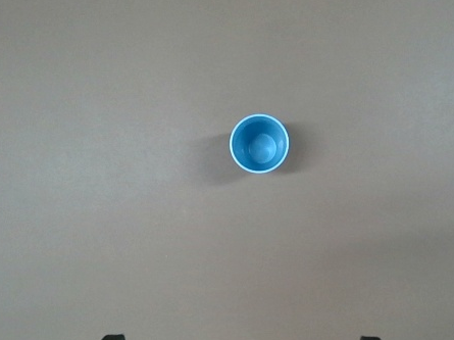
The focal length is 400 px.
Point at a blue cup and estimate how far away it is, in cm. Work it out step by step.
Location: (258, 139)
Endpoints: (259, 114), (259, 173)
Apparent span = 173 - 114 = 59 px
True span ≈ 8.6 cm
Depth = focal length * true span / apparent span = 400 * 8.6 / 59 = 58.3 cm
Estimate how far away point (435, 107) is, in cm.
62.0
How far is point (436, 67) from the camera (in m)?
0.615
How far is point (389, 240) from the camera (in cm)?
63.9
